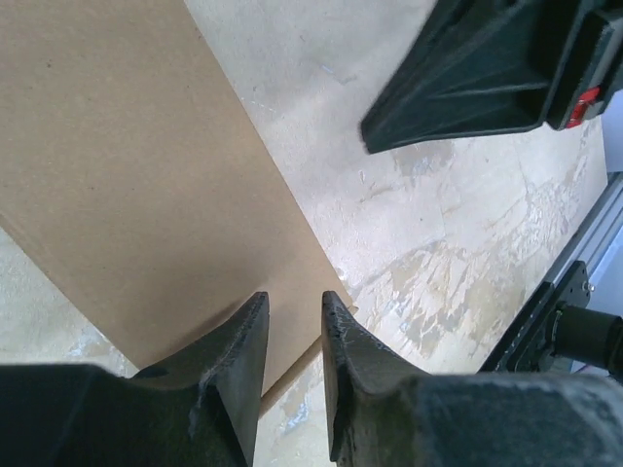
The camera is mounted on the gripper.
**Question:** The spot at (528, 27) vs the spot at (354, 234), which is nearer the lens?
**Answer:** The spot at (528, 27), I think.

**Question:** How much is the distance from the spot at (395, 107) to the spot at (479, 213)? No need to be exact.
**Answer:** Around 230 millimetres, point to point.

**Question:** What's the camera depth reading for the spot at (395, 107)? No need to be exact.
**Answer:** The spot at (395, 107) sits about 163 millimetres away.

**Question:** Is the spot at (479, 213) less than 770 millimetres out from the lens? Return a boolean.
**Answer:** True

**Question:** What is the distance between the spot at (302, 259) and the spot at (528, 27), measured point to point? No need to be exact.
**Answer:** ~130 millimetres

**Question:** For this image, determine the depth of the spot at (236, 223). No need to be exact.
**Answer:** 155 millimetres, roughly.

**Question:** Camera-wise, the spot at (302, 259) or the spot at (108, 337), which is closer?
**Answer:** The spot at (108, 337) is closer.

**Question:** Give me the direct distance from the spot at (354, 234) to the spot at (236, 223). No need to be exact.
**Answer:** Looks like 125 millimetres.

